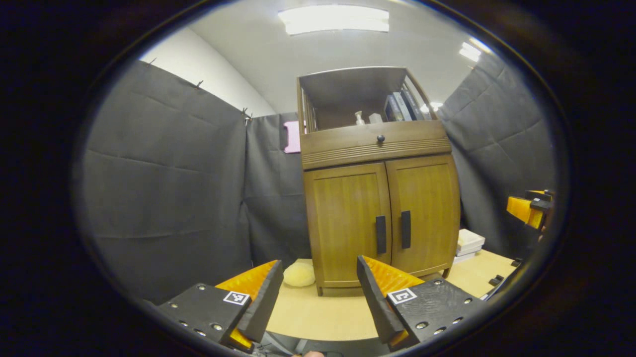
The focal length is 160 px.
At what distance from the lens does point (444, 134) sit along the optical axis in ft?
1.475

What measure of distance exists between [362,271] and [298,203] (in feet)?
3.731

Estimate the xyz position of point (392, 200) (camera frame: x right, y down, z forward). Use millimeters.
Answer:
(243, 73, 474)

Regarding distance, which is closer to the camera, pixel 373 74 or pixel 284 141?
pixel 373 74

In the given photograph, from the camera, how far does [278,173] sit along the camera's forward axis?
1295mm

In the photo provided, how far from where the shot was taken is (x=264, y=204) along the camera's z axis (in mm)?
1257

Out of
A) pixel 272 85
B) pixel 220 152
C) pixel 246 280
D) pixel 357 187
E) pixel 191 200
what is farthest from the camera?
pixel 272 85

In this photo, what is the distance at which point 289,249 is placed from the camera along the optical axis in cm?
119.7

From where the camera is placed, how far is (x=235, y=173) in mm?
1223

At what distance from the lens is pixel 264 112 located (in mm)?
2502

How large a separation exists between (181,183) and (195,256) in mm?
519

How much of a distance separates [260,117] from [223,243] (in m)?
1.347

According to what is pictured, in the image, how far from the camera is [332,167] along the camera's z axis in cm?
55.9

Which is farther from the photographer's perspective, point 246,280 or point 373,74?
point 373,74

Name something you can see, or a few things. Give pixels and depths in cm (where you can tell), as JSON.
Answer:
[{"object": "table", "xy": [323, 312]}, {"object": "shoe cabinet", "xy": [380, 198], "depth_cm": 49.4}]

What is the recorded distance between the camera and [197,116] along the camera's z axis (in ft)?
2.771

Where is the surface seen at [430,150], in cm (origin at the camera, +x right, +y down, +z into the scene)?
(40.4, -12.2, 45.8)

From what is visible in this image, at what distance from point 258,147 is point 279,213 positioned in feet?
2.279
